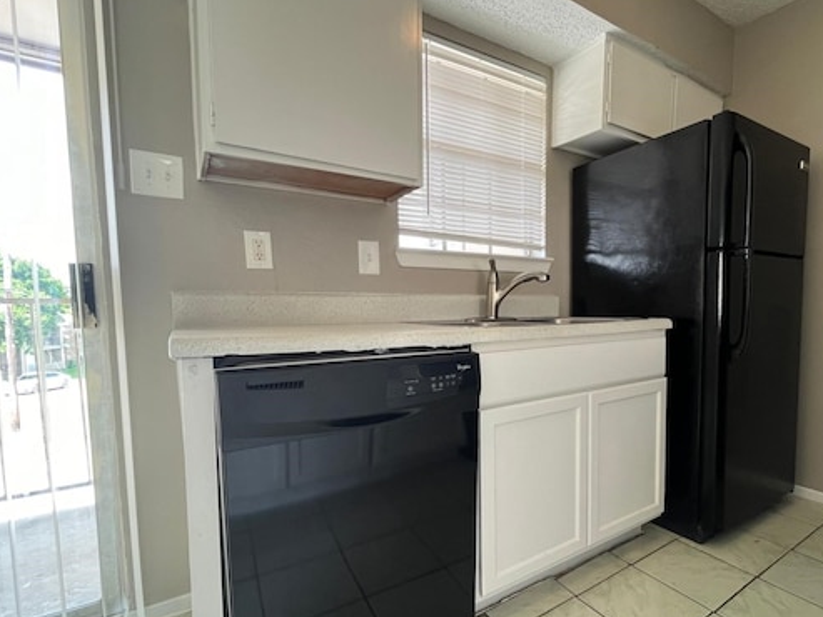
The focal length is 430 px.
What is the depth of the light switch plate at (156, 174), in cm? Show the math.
Edge pixels: (128, 174), (184, 174)
Physical size ≈ 16.1 cm
Size in pixels = 184 - 128 = 56 px
Distance = focal length · physical size / size in pixels = 430 · 16.1 / 56 = 123.6 cm
